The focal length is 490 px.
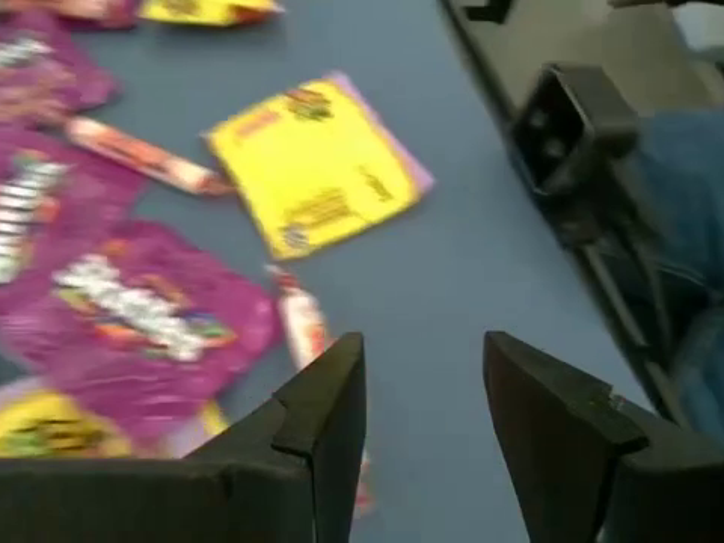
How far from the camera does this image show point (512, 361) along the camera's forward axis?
3.39 inches

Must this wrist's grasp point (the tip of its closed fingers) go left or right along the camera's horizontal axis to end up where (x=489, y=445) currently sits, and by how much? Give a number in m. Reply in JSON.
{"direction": "right", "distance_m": 0.031}

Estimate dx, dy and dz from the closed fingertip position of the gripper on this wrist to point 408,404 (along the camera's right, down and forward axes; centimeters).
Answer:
(0.3, 2.7, 6.4)

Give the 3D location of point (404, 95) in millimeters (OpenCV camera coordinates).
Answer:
(23, -94, 262)

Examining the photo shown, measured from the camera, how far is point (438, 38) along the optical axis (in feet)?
0.965

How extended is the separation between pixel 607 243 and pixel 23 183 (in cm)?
24.3

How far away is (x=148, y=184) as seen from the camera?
0.693ft

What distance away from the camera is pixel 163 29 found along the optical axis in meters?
0.266

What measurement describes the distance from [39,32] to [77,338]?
180mm

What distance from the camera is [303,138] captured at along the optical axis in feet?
0.731

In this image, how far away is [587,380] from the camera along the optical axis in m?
0.078

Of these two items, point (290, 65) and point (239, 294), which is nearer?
point (239, 294)

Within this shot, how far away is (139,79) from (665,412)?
11.02 inches

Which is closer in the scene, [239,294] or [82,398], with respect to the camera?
[82,398]

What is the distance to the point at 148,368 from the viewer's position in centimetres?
15.8

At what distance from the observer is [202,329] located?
0.171 m

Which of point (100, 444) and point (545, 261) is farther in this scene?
point (545, 261)

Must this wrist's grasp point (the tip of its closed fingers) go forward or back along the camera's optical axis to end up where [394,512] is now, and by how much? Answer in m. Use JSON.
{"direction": "forward", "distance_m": 0.046}

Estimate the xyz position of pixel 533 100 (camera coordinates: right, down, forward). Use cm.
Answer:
(7.5, -7.5, 21.2)

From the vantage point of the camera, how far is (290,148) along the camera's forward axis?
22.0cm

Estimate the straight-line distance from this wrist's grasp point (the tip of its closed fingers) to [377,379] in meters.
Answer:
0.071

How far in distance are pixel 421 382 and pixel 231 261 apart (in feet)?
0.288

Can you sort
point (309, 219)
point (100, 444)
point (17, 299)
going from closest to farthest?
point (100, 444)
point (17, 299)
point (309, 219)

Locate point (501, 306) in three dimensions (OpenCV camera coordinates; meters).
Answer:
(0.058, 0.015, 0.200)

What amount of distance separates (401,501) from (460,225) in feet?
0.388

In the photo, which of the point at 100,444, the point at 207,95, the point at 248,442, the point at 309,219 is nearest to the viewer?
the point at 248,442

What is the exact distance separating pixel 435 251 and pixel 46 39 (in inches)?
8.63
